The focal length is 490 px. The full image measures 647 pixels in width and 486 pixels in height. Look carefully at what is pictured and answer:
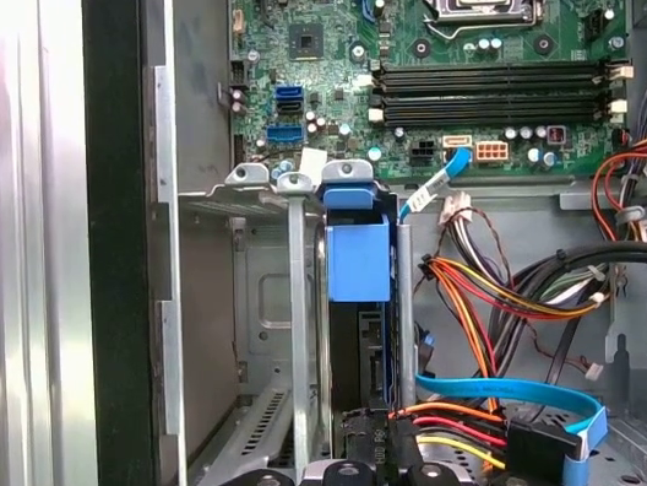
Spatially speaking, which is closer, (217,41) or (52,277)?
(217,41)

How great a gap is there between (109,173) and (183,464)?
0.099m

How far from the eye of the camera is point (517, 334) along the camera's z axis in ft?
0.848

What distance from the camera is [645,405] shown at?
28.3 cm

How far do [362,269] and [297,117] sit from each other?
6.75 inches

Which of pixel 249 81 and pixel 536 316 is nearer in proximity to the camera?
pixel 536 316

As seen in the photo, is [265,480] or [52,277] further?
[52,277]

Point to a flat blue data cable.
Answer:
[525, 397]

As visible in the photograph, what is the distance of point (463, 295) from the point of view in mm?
256

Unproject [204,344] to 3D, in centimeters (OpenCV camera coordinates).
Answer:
(-6.2, 5.3, 25.5)

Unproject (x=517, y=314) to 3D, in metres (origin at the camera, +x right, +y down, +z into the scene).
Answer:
(0.099, 0.036, 0.241)

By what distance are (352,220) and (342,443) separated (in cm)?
7.9

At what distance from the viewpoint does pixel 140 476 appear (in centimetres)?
15.6

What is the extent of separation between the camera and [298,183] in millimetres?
168

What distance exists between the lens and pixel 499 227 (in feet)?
1.018

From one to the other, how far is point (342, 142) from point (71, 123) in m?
0.192

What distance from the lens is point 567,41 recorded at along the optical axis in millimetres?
296

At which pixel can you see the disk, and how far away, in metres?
(359, 318), 0.171 metres

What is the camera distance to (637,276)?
0.830 ft
